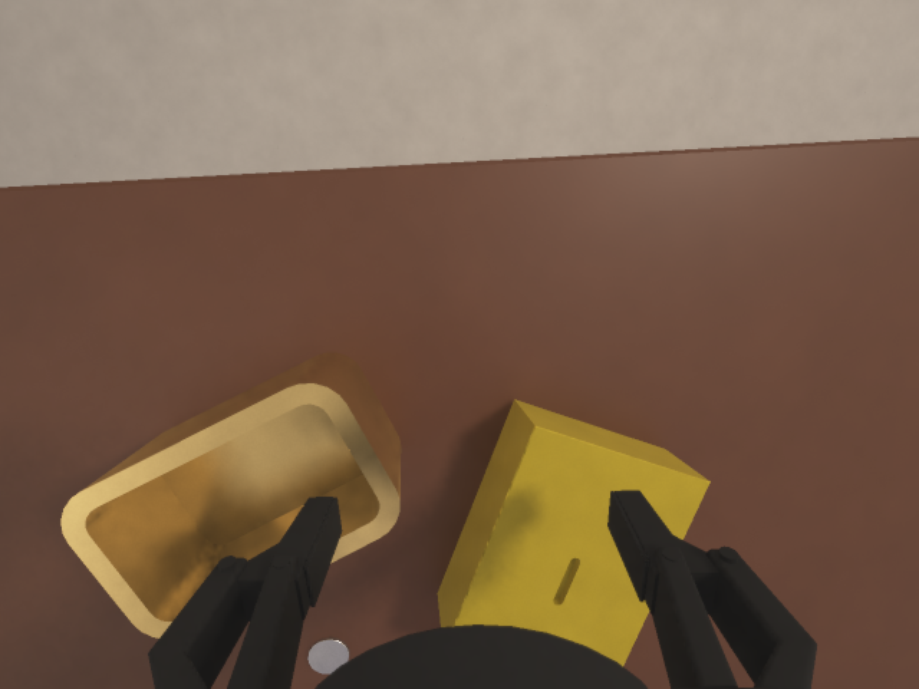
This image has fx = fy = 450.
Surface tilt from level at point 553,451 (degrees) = 0°
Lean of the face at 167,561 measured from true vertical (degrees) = 0°
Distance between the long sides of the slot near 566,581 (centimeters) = 0.5 cm
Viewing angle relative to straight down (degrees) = 13°
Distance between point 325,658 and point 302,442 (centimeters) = 11.6 cm
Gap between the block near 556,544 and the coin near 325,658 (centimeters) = 5.2 cm
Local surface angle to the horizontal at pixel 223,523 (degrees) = 0°
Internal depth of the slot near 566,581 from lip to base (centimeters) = 0.4 cm
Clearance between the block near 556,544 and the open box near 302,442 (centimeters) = 4.2 cm
